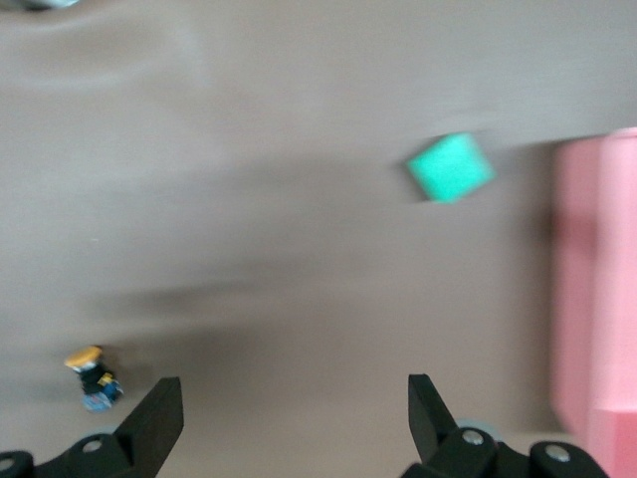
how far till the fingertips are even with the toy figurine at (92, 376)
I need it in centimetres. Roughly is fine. It's 28 centimeters.
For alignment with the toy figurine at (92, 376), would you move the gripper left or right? The toy figurine at (92, 376)? left.
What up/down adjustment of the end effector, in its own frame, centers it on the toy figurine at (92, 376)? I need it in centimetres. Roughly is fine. Go 14 centimeters down.
